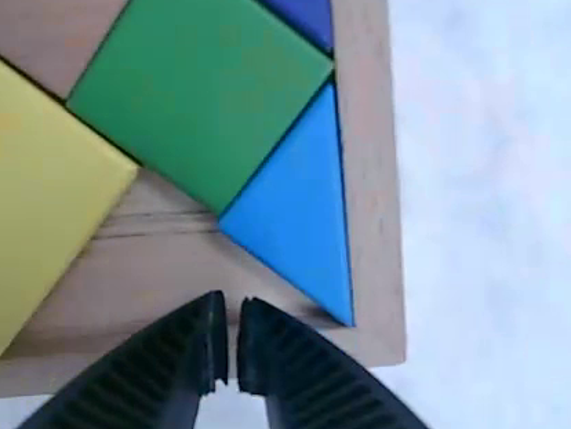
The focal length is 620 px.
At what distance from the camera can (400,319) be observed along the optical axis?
128 millimetres

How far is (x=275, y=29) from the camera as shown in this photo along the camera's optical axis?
0.111 meters

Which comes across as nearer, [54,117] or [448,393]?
[54,117]

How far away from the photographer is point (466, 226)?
0.128 metres

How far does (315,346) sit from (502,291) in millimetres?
46

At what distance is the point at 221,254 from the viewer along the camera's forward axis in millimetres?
129

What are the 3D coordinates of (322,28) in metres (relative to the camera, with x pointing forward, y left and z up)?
(0.111, -0.006, 0.033)

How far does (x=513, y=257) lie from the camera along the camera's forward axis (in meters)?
0.130

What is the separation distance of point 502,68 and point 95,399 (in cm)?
9.3

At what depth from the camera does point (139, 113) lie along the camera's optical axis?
0.373ft

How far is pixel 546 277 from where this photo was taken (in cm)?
13.2

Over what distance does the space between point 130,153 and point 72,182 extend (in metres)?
0.012

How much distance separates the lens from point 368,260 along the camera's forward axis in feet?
0.407

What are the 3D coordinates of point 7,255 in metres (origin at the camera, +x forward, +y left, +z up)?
(0.118, 0.054, -0.008)

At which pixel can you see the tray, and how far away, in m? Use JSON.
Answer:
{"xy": [366, 100], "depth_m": 0.115}

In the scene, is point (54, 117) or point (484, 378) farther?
point (484, 378)

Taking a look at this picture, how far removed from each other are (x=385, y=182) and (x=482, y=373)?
51 mm
